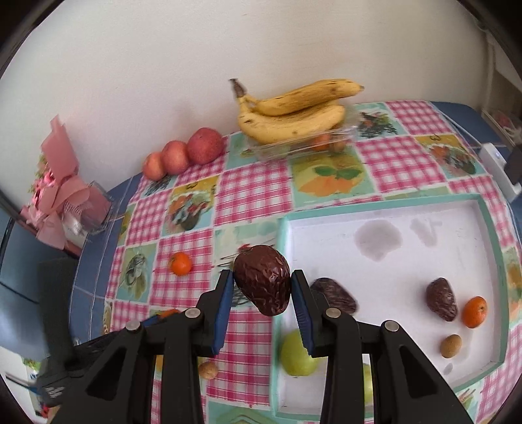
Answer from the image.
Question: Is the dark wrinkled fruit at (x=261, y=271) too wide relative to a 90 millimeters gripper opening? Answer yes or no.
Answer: No

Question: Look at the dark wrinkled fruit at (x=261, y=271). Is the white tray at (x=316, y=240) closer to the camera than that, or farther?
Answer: farther

